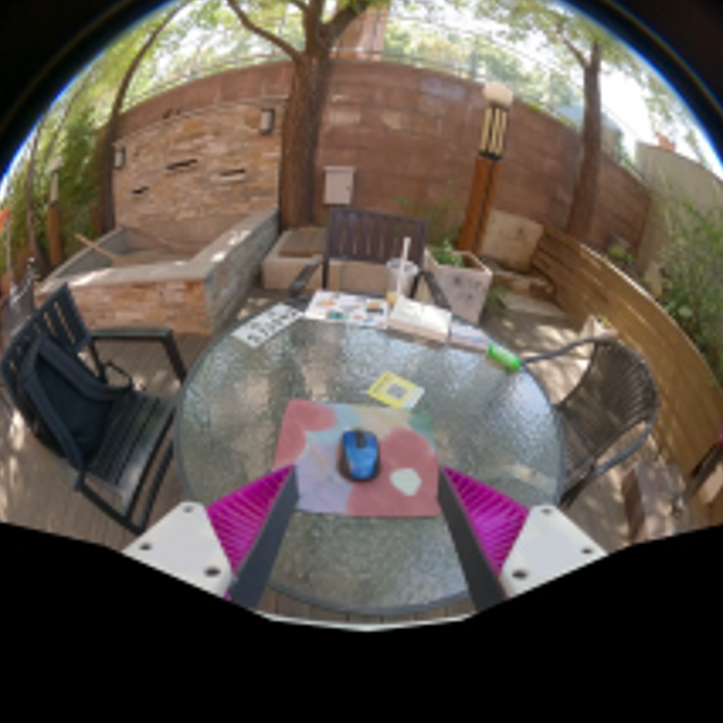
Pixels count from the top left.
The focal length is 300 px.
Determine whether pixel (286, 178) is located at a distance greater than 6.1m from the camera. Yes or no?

no

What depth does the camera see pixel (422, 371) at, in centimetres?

62.0cm, roughly.

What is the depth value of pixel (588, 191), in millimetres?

Around 2147mm.

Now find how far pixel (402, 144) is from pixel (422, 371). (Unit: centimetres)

Estimated: 322.7cm.

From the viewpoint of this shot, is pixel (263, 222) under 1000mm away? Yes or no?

no

